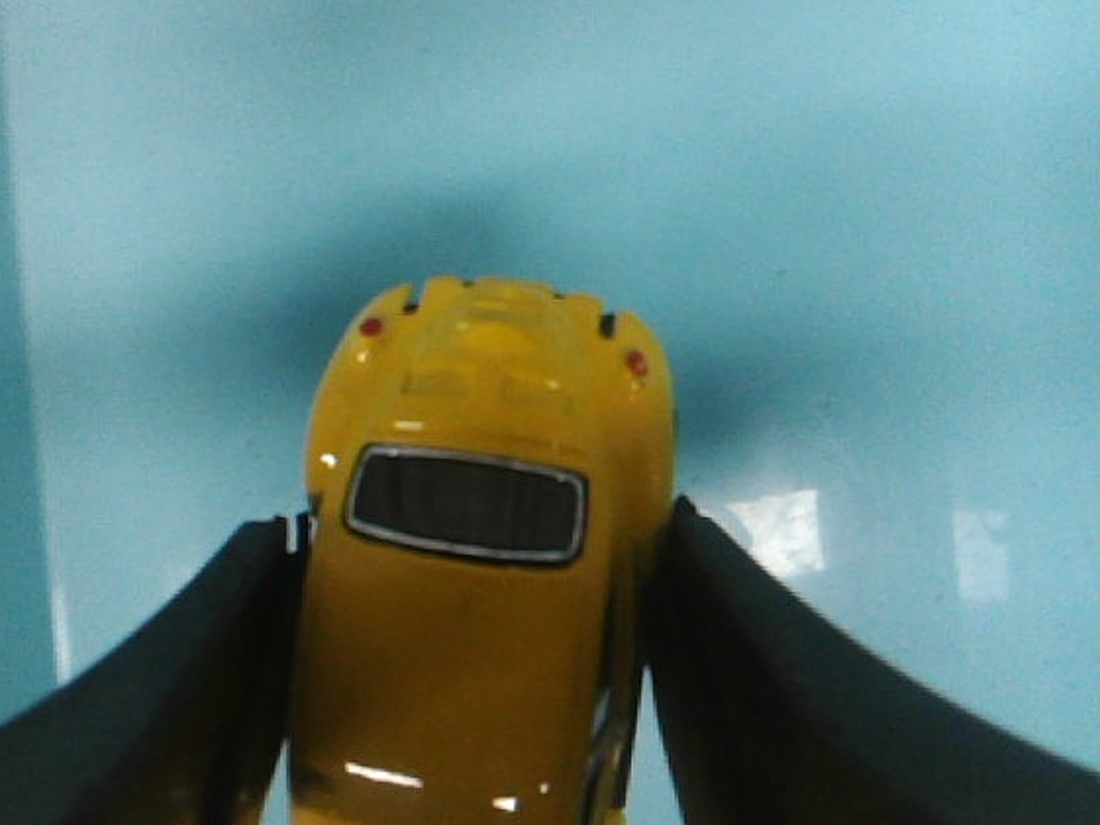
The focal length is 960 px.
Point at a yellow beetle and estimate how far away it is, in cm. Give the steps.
Location: (493, 441)
Edges: (307, 570), (636, 591)
Span in the image = sqrt((636 - 307)**2 + (591 - 570)**2) = 330 px
Physical span ~ 3.8 cm
Depth = focal length * physical span / span in the image = 960 * 3.8 / 330 = 11.1 cm
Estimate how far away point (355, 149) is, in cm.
20.0
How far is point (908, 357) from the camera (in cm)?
19.3
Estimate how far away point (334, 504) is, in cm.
10.6
